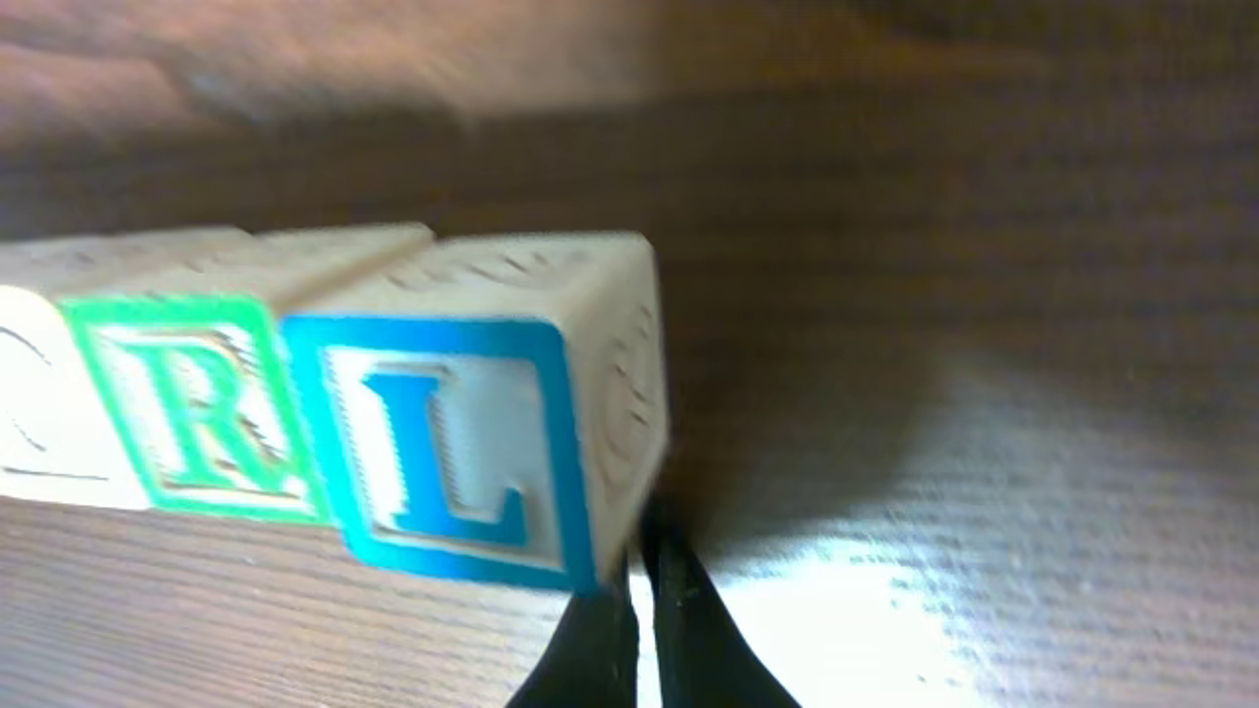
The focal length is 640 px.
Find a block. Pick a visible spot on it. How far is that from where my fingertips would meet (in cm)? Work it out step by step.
Where the fingertips would meet: at (622, 585), depth ≈ 9.5 cm
Block: at (479, 360), depth ≈ 5.6 cm
Forward = object depth − fingertip depth = 5.6 − 9.5 = -3.9 cm
Right of the fingertips ≈ -1.2 cm
Down from the fingertips ≈ -3.4 cm
Distance = √(forward² + right² + down²) = √((-3.9)² + (-1.2)² + (-3.4)²) = 5.3 cm
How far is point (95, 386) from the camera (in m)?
0.073
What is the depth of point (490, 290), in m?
0.062
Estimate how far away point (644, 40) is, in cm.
7.0
